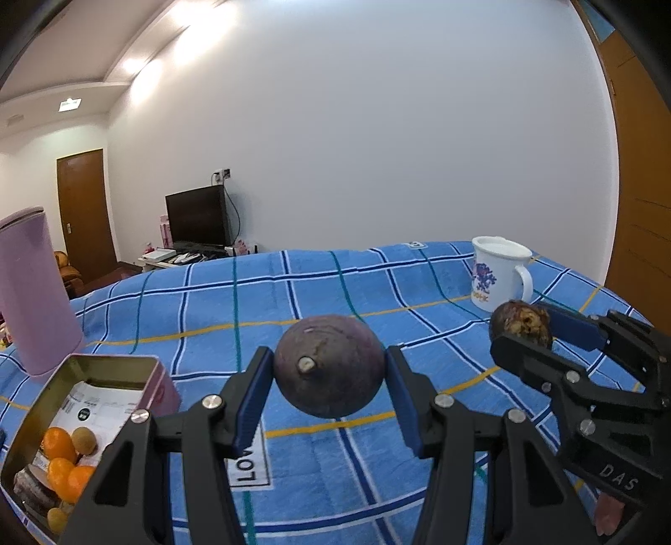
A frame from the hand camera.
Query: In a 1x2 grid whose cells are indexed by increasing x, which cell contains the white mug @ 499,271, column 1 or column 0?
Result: column 1
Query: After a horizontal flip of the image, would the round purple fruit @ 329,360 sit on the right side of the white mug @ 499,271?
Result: yes
